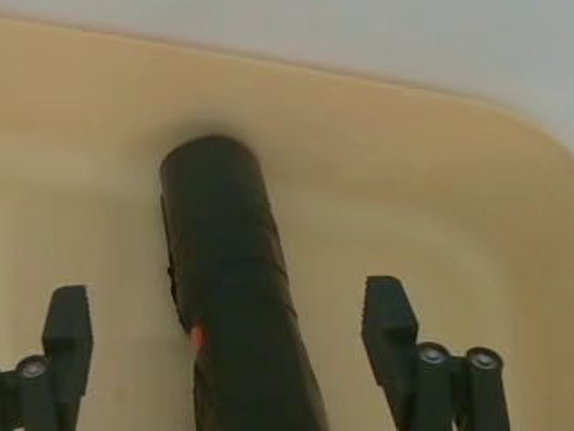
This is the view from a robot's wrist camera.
Of pixel x=56, y=330 and the garbage bag located at x=237, y=282, the one sitting further away is the garbage bag located at x=237, y=282.
The depth of pixel x=343, y=70 is 302 mm.
Pixel x=221, y=287 is more remote from the camera than pixel x=464, y=408 by 103 mm.
Seen from the camera, pixel x=18, y=43 lies at a depth of 288 mm.
The camera sees pixel x=312, y=300 at a depth of 320 mm.
Seen from the camera, pixel x=466, y=6 lies at a depth of 278 mm.
